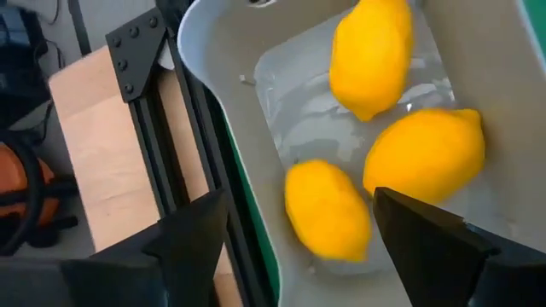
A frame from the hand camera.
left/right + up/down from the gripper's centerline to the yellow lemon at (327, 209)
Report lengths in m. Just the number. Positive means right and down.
[0.020, 0.028]

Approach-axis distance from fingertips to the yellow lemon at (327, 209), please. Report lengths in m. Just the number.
0.043

